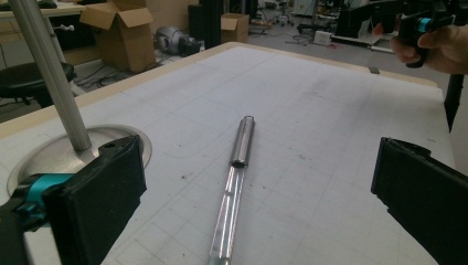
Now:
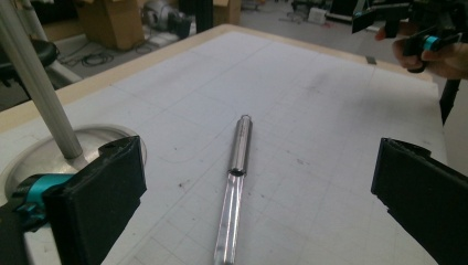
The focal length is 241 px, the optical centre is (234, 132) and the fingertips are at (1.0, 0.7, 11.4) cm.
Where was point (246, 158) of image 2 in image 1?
[248, 153]
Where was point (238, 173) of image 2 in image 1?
[240, 164]
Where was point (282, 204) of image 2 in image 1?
[283, 195]
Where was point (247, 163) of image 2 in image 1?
[249, 158]
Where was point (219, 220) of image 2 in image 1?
[219, 208]
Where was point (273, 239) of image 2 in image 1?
[273, 225]
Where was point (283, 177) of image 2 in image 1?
[284, 170]
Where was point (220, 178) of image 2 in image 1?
[222, 171]
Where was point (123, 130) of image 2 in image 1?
[130, 129]
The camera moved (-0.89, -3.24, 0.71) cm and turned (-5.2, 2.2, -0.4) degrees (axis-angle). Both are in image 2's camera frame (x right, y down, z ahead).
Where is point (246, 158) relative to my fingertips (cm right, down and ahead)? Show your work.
Same point in image 1: (248, 153)
Lens distortion: small
Without the rotation = (248, 153) rotated by (5.2, -2.2, 0.4) degrees = (239, 131)
Parallax in y = 131 - 158 = -27 px
Pixels from centre = 131 - 132 = -1 px
Depth = (focal length * move down - pixels from centre * move ahead) / parallax = (241 * (-3.24) - (-1) * 0.71) / (-27) = (-780.84 - (-0.71)) / (-27) = -780.13 / (-27) = 28.9 cm
Right of the camera = (x - centre x) * depth / focal length = (246 - 234) * 28.9 / 241 = 1.4 cm
Down from the camera = (y - centre y) * depth / focal length = (158 - 132) * 28.9 / 241 = 3.1 cm
Offset = (right, down, depth) - fingertips = (1.4, 3.1, 28.9) - (1.0, 0.7, 11.4) = (0.4, 2.4, 17.5) cm
If I closed now, would that point be between the fingertips? no
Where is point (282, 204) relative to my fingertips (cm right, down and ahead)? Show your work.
Same point in image 1: (283, 195)
Lens distortion: small
Without the rotation = (283, 195) rotated by (5.2, -2.2, 0.4) degrees = (272, 172)
Parallax in y = 172 - 204 = -32 px
Pixels from centre = 172 - 132 = 40 px
Depth = (focal length * move down - pixels from centre * move ahead) / parallax = (241 * (-3.24) - 40 * 0.71) / (-32) = (-780.84 - 28.4) / (-32) = -809.24 / (-32) = 25.3 cm
Right of the camera = (x - centre x) * depth / focal length = (282 - 234) * 25.3 / 241 = 5.0 cm
Down from the camera = (y - centre y) * depth / focal length = (204 - 132) * 25.3 / 241 = 7.6 cm
Offset = (right, down, depth) - fingertips = (5.0, 7.6, 25.3) - (1.0, 0.7, 11.4) = (4.0, 6.9, 13.9) cm
If I closed now, would that point be between the fingertips? no
